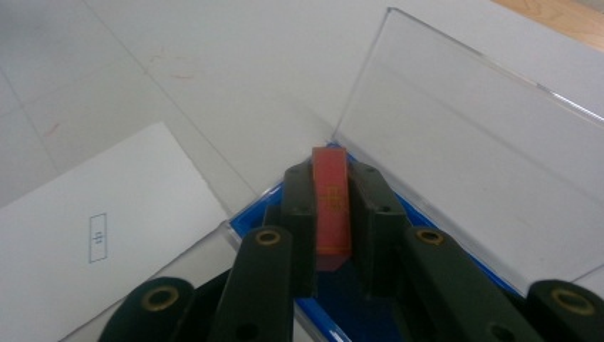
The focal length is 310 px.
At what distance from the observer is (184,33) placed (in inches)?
11.24

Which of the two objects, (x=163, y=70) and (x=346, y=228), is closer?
(x=346, y=228)

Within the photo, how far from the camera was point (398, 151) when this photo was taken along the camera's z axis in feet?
0.700

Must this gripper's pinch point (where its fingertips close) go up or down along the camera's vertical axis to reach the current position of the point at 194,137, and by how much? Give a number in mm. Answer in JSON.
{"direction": "up", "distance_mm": 30}

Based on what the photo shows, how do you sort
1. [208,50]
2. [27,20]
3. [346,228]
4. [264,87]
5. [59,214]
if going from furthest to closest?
[27,20], [208,50], [264,87], [59,214], [346,228]

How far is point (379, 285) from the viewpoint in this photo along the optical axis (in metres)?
0.076

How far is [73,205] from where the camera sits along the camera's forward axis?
0.197 metres

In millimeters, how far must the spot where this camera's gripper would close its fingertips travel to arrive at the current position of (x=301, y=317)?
85

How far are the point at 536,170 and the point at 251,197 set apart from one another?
0.189 m

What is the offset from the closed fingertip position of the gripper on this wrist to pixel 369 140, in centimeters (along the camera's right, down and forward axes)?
(3.9, -2.8, 10.6)

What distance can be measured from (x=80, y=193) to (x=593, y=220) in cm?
32.2

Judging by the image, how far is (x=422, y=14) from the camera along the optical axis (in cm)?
29.8

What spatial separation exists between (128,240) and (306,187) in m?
0.145

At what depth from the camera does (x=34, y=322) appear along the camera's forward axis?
163mm

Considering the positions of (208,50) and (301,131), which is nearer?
(301,131)

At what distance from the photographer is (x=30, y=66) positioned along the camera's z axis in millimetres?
265

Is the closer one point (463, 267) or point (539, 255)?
point (463, 267)

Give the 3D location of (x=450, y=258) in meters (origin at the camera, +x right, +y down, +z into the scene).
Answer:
(0.031, 0.018, 0.063)

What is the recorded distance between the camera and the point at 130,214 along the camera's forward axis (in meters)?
0.193

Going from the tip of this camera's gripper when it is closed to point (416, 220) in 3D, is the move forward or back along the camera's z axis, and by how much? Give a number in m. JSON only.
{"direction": "forward", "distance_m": 0.058}

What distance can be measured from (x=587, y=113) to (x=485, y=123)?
8.0cm

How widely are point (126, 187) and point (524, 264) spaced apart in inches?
9.71

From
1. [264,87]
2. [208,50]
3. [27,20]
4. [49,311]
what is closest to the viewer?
[49,311]

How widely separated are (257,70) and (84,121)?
13.8cm

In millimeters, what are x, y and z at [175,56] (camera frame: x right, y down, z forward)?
(-109, -100, 269)

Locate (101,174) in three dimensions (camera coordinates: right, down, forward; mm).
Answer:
(-135, 3, 209)

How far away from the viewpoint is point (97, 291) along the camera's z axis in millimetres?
170
